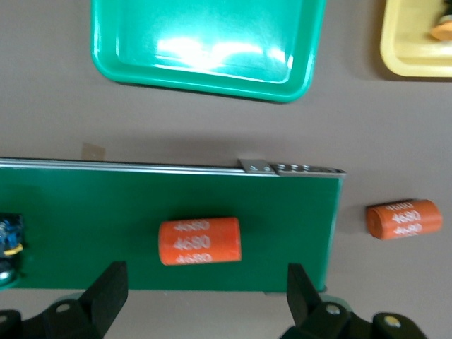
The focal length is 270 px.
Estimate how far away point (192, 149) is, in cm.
35.7
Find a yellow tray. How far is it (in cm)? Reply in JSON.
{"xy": [412, 53], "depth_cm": 33.8}
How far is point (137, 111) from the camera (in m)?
0.342
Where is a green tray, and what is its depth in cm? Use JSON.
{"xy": [251, 49], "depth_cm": 33.0}
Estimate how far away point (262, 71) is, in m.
0.336
